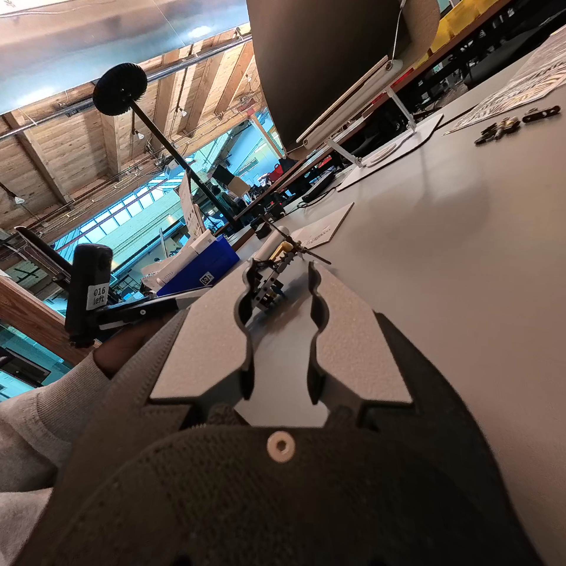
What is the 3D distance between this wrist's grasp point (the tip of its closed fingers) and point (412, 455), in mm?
118

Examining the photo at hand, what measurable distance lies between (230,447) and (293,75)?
66.6cm

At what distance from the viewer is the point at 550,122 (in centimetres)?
22.9

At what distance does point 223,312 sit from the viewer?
9.2cm

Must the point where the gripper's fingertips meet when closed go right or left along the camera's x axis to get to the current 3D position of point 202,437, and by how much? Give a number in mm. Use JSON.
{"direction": "left", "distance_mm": 17}

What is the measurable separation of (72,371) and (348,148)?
2.141 metres

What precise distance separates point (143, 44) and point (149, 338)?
10.924 ft

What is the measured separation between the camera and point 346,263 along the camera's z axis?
0.942ft

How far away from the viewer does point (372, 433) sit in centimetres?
5.2

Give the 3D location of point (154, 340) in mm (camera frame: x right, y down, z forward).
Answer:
(-44, 20, 80)

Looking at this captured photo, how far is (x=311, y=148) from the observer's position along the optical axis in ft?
1.755

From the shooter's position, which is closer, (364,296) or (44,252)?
(364,296)

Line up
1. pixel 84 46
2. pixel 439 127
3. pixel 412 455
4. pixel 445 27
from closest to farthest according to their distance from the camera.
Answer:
pixel 412 455, pixel 439 127, pixel 445 27, pixel 84 46

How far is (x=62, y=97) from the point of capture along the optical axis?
10.296ft

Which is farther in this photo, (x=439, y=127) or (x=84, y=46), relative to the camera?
(x=84, y=46)

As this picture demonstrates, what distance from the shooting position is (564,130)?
0.674 ft

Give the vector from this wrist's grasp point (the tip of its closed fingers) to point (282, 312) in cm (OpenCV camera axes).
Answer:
(-0.1, 5.2, 14.7)

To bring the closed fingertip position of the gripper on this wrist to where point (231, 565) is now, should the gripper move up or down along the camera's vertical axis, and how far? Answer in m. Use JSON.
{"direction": "down", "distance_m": 0.058}

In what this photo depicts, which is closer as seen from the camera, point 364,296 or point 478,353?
point 478,353

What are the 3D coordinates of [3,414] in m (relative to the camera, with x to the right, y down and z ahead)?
(-0.325, 0.153, 0.276)

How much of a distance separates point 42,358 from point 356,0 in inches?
178.76

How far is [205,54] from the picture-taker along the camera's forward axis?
3.885 m

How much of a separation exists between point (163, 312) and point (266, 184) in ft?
10.076

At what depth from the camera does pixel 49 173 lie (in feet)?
12.599

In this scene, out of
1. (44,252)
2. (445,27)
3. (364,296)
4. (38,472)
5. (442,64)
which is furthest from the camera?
(442,64)

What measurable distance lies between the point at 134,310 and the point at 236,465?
27.4cm

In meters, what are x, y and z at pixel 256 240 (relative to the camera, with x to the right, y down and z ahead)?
(-0.104, -0.167, 0.930)
